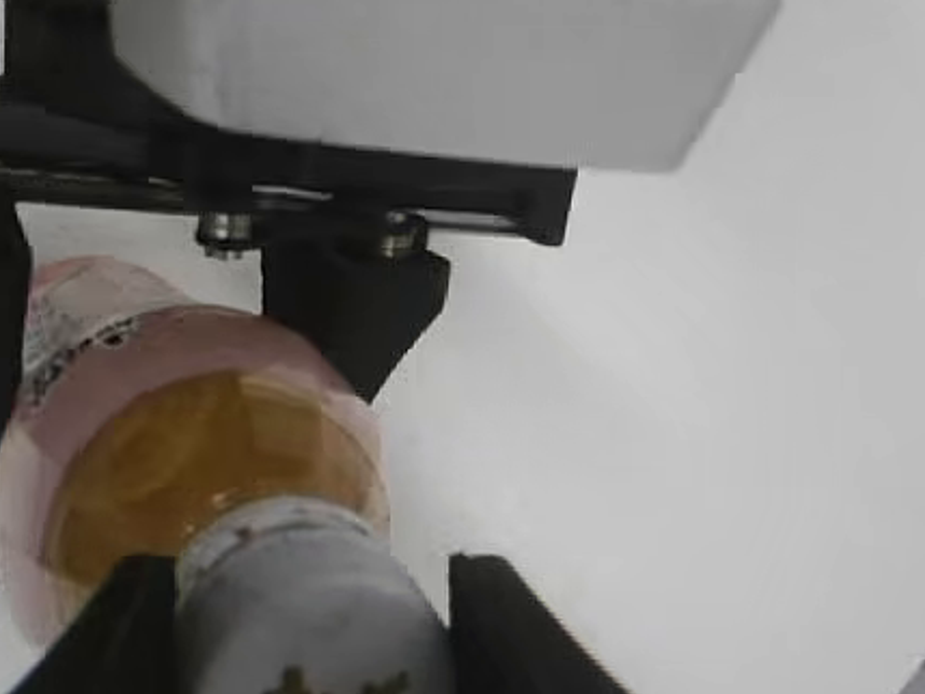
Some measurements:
(1) Suppose you drive the end effector forward by 5 centimetres. Would you still come up short of the bottle? (Y/N)
Solution: N.
(2) distance camera the cap
Solution: 10.5 centimetres.
(3) Looking through the wrist camera, do I go up or down to face the bottle head-on?
Solution: Up.
(4) Q: lateral offset of the bottle from the end effector's fingertips.
Solution: 1.8 centimetres to the left.
